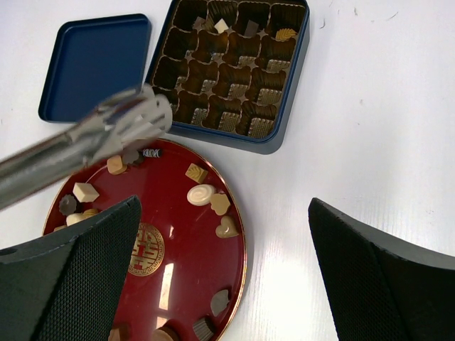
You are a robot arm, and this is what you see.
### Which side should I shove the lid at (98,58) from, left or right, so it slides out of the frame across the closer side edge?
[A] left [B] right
B

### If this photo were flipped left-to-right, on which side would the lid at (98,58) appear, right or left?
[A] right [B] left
A

